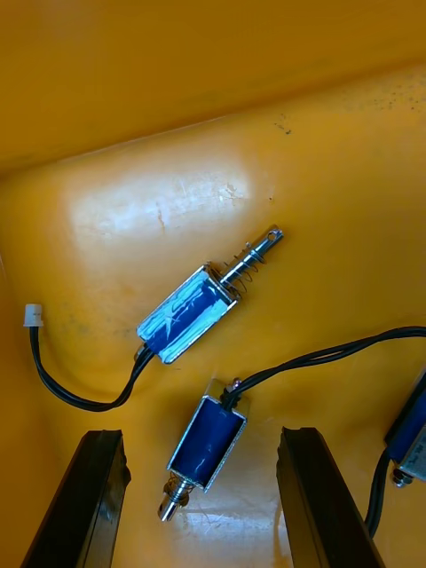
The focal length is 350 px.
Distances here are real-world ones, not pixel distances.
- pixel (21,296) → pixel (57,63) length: 9 cm.
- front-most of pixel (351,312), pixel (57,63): Pixel (57,63).
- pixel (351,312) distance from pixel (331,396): 3 cm.
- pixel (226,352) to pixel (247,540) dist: 7 cm.
